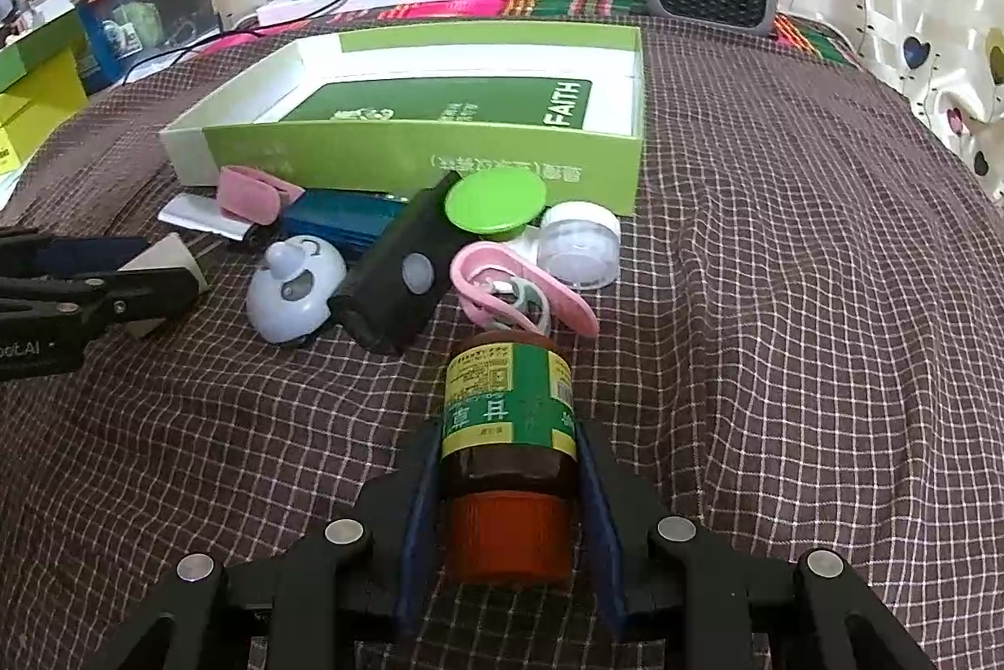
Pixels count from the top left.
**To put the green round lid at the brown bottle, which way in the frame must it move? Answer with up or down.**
Down.

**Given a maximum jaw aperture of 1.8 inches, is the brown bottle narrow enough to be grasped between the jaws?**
Yes.

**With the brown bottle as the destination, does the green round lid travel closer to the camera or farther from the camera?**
Closer.

